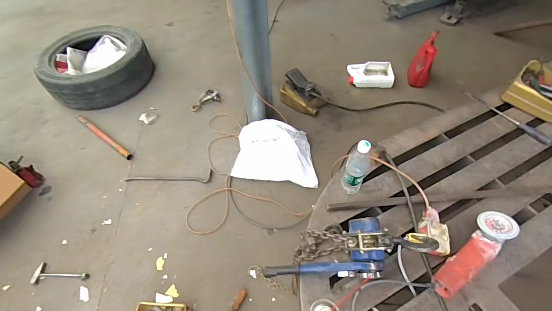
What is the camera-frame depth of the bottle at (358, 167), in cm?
86.4
